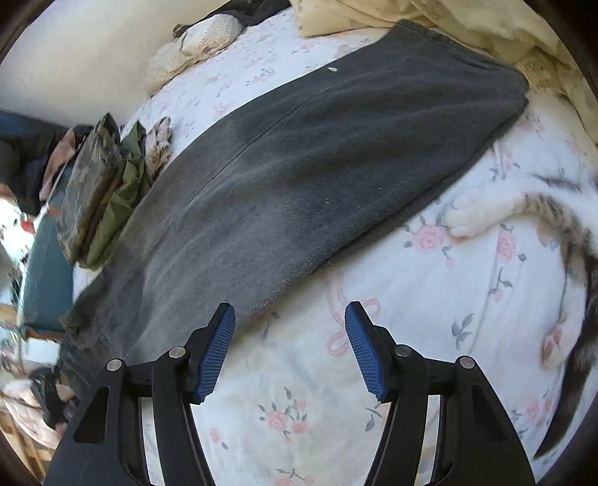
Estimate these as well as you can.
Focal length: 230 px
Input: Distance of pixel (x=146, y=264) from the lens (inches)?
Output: Its depth is about 11.7 inches.
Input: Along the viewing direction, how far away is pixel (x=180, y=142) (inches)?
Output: 15.1 inches, roughly.
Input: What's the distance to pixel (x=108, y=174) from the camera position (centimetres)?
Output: That's 27.9 centimetres.
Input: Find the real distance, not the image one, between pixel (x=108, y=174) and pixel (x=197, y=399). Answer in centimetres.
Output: Around 38.7 centimetres, point to point.
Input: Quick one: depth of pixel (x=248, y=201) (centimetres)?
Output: Maybe 21.9 centimetres.
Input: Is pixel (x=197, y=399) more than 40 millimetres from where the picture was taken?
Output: Yes
